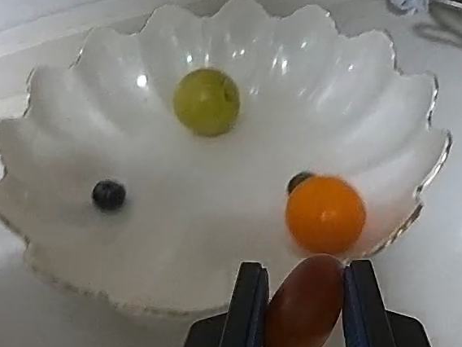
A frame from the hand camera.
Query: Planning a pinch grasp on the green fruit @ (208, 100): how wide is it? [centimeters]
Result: Best guess: 4.8 cm.
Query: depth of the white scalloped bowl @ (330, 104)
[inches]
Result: The camera is 14.7 in from the white scalloped bowl @ (330, 104).
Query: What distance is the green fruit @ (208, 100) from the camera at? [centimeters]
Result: 34.2 cm, roughly.
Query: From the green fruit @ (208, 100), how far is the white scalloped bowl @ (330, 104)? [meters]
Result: About 0.091 m apart.
